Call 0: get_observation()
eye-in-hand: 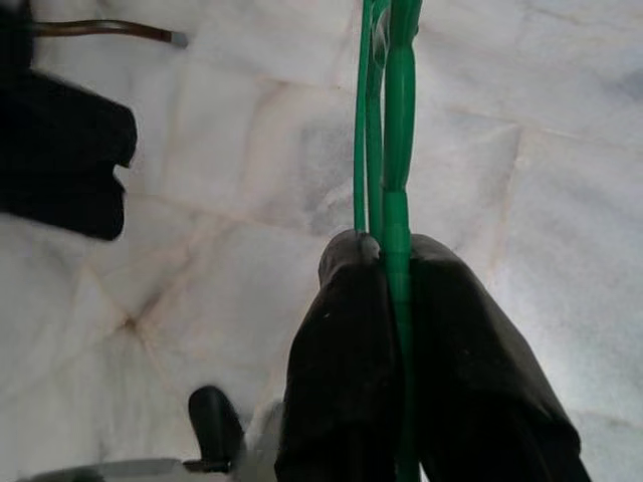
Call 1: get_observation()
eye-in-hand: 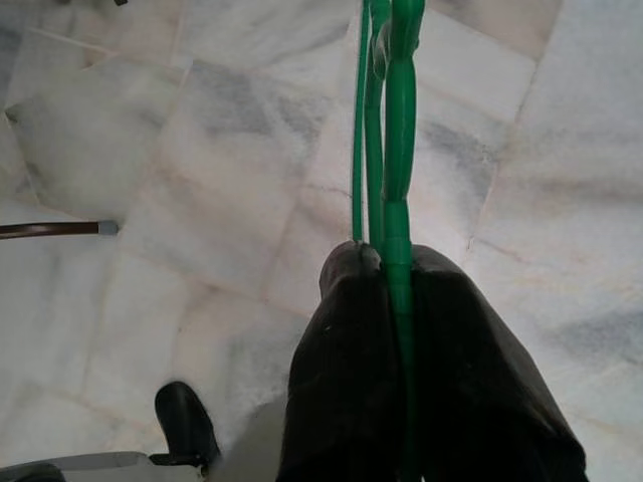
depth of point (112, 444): 62.8 cm
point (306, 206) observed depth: 64.5 cm
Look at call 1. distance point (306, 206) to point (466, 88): 31.7 cm
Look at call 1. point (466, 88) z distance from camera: 64.7 cm
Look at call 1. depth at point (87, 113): 72.8 cm
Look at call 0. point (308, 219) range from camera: 64.7 cm
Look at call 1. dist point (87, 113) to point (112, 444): 56.1 cm
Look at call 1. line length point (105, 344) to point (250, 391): 24.7 cm
